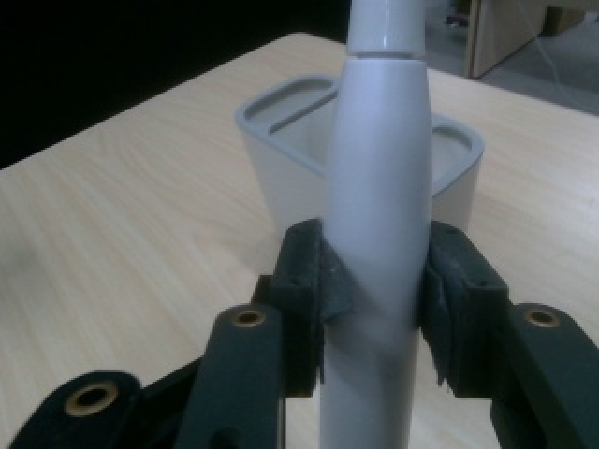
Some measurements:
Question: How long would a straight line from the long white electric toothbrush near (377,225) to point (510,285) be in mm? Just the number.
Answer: 229

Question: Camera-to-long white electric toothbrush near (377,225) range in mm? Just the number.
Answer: 83

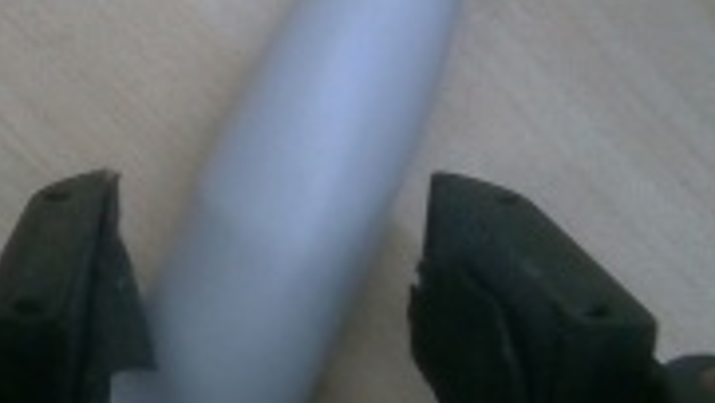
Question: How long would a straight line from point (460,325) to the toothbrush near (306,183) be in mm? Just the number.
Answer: 21

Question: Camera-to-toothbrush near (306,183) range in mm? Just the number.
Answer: 89

